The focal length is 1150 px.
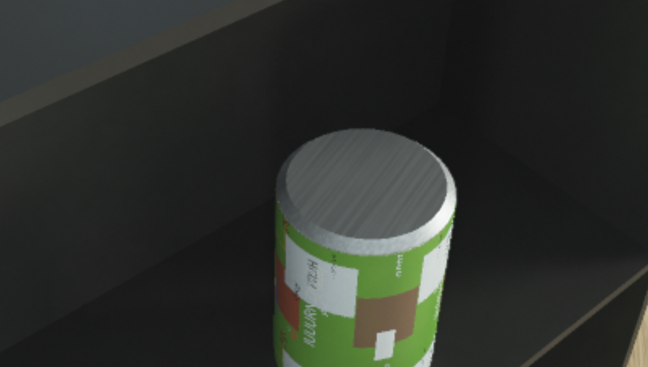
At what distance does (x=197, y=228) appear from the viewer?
58.9 centimetres

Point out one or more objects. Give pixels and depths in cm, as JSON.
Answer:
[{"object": "can", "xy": [359, 267], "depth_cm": 45.2}]

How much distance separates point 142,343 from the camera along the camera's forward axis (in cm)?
54.6

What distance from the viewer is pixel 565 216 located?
617mm

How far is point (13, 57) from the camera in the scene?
0.252 meters

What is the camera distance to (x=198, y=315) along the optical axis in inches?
22.01

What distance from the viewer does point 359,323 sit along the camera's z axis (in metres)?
0.475

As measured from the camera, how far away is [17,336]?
0.542 metres
